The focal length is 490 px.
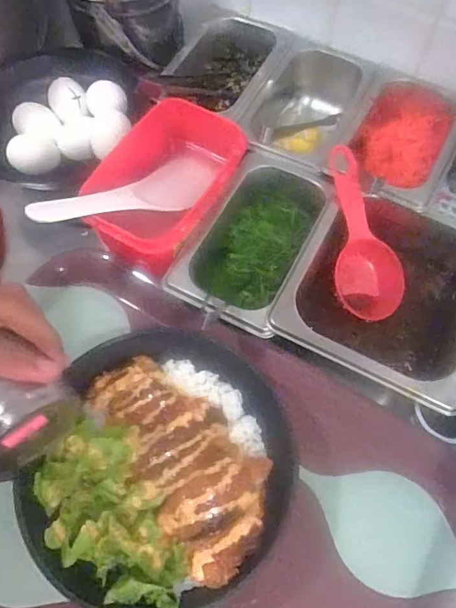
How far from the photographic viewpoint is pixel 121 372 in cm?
35.8

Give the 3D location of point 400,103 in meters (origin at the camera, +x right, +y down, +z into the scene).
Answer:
(0.183, -0.212, 0.523)

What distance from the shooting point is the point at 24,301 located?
296 millimetres

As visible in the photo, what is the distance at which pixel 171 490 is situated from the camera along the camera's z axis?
33.0 cm

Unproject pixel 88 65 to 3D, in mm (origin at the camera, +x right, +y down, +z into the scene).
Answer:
(-150, -257, 531)

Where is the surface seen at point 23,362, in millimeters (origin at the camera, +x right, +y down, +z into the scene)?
(-110, 32, 266)

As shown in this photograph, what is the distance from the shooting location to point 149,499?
328 millimetres

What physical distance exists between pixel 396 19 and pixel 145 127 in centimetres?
27.7

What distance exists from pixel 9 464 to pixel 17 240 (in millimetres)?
351

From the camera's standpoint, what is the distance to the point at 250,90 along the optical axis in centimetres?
50.8

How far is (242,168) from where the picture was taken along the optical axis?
46.5 centimetres

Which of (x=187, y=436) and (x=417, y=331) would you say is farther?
(x=417, y=331)

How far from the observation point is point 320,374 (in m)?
0.437

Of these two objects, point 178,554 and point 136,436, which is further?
point 136,436

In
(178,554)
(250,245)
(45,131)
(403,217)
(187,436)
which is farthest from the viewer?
(45,131)

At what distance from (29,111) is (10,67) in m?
0.077

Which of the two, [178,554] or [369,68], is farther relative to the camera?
[369,68]

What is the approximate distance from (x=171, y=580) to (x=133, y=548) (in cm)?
3.1

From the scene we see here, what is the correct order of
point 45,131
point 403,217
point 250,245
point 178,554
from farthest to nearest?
point 45,131, point 250,245, point 403,217, point 178,554

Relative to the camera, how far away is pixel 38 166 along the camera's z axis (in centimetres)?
51.1

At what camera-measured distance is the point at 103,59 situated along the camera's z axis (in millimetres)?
522

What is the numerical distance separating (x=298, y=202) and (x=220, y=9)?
0.846 feet

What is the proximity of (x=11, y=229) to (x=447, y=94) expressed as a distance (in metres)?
0.503
